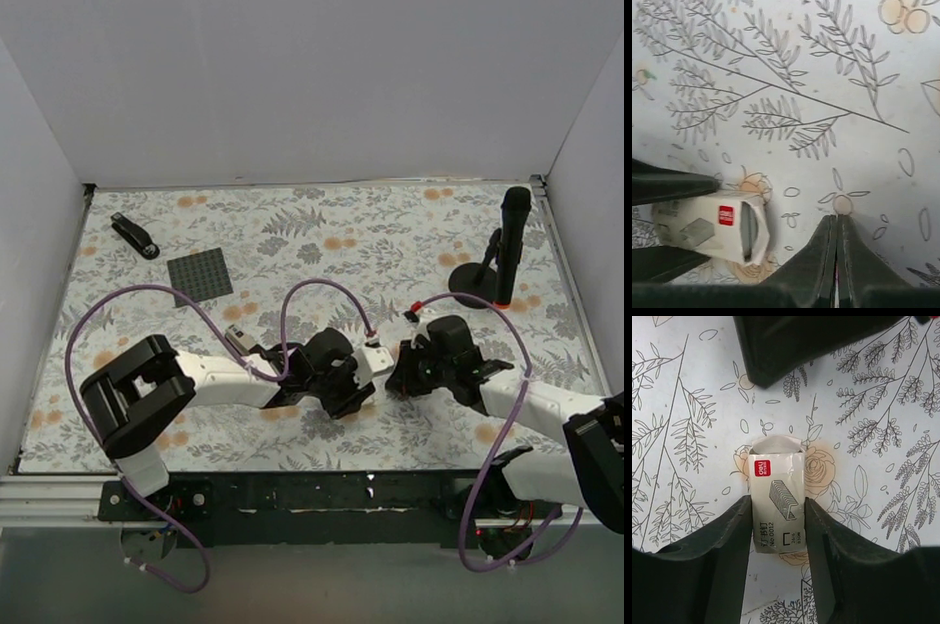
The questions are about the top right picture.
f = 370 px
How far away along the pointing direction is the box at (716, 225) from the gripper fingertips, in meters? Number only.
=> 0.006
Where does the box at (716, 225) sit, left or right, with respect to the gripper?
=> left
